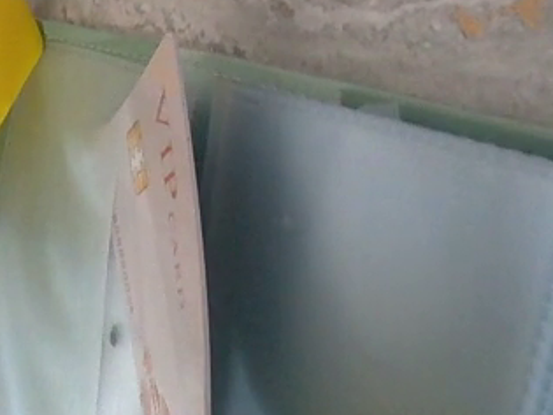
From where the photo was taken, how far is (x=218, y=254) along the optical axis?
11.2 centimetres

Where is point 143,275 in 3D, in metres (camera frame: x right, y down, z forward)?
(-0.022, 0.011, 0.111)

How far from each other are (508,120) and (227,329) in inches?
2.04

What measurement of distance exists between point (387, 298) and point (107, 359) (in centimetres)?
7.3

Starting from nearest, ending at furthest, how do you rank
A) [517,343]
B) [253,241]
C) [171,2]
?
1. [517,343]
2. [253,241]
3. [171,2]

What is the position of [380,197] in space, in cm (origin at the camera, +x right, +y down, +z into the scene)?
(1.3, -0.1, 9.1)

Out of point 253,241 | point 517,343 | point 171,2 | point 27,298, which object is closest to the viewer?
point 517,343

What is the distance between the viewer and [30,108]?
0.521 ft

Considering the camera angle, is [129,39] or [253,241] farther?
[129,39]

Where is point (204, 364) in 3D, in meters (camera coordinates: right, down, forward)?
(-0.010, 0.021, 0.092)

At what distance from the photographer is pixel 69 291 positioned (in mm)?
150

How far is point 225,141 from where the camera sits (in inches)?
4.42

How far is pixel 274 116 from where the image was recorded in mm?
105

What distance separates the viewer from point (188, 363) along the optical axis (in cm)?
9.5

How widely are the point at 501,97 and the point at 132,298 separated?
0.066 m

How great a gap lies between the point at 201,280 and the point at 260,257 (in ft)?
0.046

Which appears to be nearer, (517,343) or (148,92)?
(517,343)

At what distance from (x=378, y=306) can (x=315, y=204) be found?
0.017 metres

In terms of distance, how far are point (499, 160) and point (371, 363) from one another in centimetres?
3.1

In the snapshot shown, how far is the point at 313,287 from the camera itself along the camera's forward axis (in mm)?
99

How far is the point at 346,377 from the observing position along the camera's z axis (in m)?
0.094

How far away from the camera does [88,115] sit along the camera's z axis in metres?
0.143

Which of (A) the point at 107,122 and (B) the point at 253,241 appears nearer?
(B) the point at 253,241
